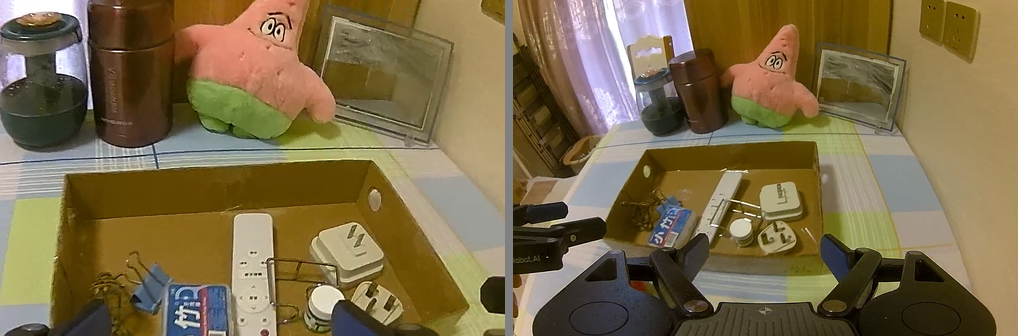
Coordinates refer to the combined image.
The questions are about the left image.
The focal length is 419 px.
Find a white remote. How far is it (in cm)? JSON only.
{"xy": [254, 277], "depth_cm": 37.4}
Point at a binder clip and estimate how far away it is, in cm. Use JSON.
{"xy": [151, 287], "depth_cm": 35.2}
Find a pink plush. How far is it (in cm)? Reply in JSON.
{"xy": [259, 68], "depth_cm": 49.4}
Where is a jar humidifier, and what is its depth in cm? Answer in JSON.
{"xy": [38, 85], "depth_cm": 46.3}
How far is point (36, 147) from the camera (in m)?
0.50
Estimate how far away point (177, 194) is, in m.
0.43
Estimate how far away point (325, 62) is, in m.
0.61
